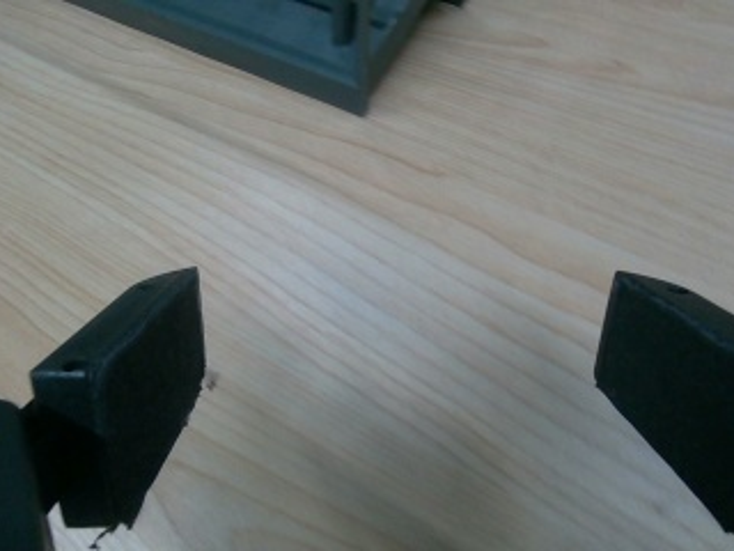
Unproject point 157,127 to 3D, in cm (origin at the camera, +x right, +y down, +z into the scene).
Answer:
(-8.5, -6.0, 19.8)

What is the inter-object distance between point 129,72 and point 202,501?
18.9 cm

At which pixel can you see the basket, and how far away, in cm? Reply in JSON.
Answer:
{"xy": [324, 44], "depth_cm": 19.7}

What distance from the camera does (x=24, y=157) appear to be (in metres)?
0.191

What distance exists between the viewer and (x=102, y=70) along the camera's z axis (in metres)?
0.222

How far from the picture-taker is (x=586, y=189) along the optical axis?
6.90 inches

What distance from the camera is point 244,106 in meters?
0.204

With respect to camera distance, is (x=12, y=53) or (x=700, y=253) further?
(x=12, y=53)

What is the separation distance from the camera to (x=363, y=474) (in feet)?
0.411

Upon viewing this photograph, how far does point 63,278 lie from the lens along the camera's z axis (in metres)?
0.159

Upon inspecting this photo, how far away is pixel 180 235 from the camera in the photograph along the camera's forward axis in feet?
0.551

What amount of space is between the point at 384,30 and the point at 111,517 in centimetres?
18.3

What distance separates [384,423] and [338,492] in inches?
0.81

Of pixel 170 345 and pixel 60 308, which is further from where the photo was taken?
pixel 60 308

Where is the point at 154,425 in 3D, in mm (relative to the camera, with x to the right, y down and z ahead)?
(-32, 23, 74)

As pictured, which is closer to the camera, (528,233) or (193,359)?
(193,359)

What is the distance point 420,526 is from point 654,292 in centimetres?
7.6

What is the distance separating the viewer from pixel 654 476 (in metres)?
0.124
